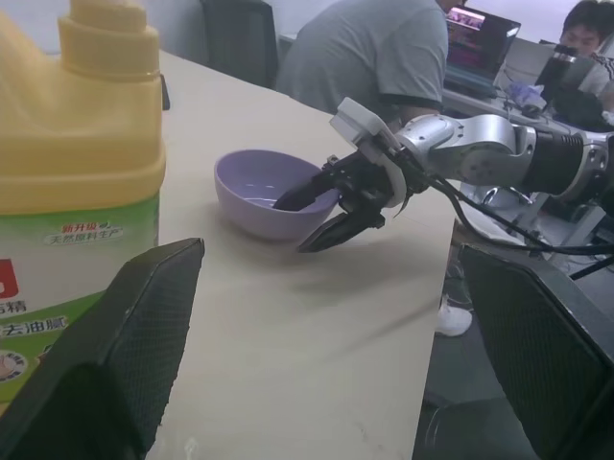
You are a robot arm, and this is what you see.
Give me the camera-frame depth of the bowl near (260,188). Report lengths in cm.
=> 44
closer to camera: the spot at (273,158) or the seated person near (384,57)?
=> spot at (273,158)
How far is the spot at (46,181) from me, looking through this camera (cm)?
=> 11
